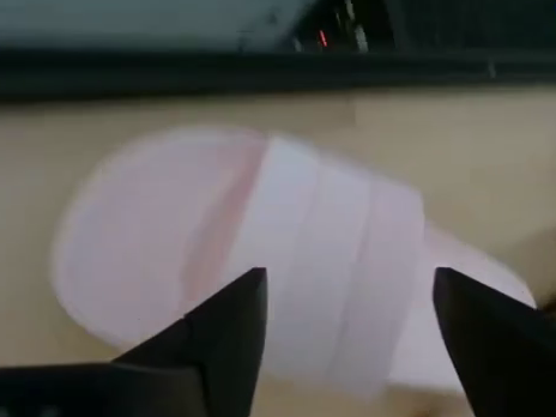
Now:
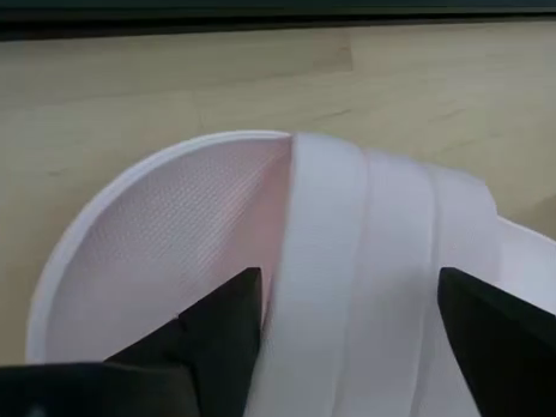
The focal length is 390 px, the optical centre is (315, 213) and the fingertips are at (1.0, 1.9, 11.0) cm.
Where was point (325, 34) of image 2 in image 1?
[332, 98]
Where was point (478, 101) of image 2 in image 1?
[460, 155]
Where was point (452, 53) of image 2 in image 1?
[439, 115]
